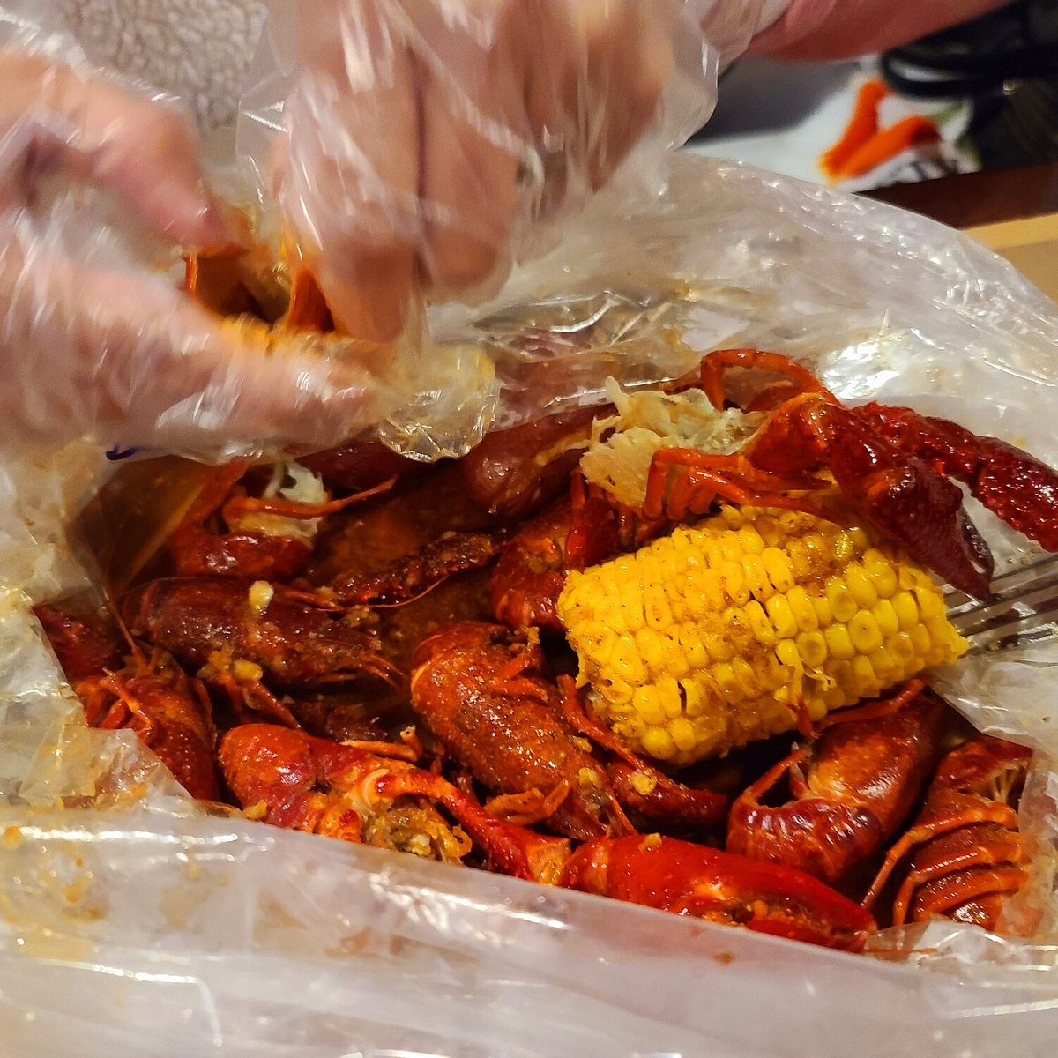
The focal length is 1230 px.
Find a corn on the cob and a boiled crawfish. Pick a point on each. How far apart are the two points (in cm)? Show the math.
Corn on the cob: pixel (749, 630), depth ≈ 23.6 cm
Boiled crawfish: pixel (520, 851), depth ≈ 24.2 cm
Gap across the image ≈ 6.2 cm
Depth gap = 24.2 - 23.6 = 0.6 cm
Total distance = sqrt(gap across the image^2 + depth gap^2) = sqrt(6.2^2 + 0.6^2) = 6.2 cm
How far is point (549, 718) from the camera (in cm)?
26.0
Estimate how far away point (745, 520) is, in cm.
24.7
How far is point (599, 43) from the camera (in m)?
0.190
